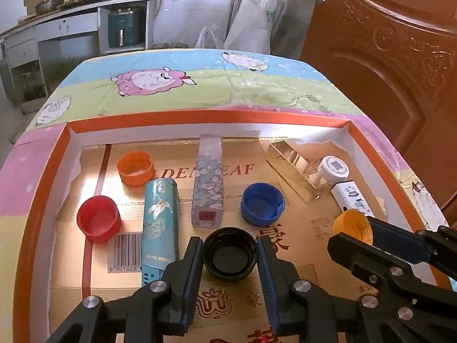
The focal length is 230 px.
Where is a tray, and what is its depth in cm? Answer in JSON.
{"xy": [49, 207], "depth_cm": 12.5}
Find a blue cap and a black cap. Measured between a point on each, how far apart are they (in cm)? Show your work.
Blue cap: at (263, 203), depth ~ 16.1 cm
Black cap: at (230, 253), depth ~ 12.8 cm
Difference across the image ~ 3.5 cm
Depth difference = 16.1 - 12.8 = 3.3 cm
Total distance = sqrt(difference across the image**2 + depth difference**2) = sqrt(3.5**2 + 3.3**2) = 4.8 cm
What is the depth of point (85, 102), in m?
0.243
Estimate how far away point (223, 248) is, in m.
0.130
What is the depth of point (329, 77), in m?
0.731
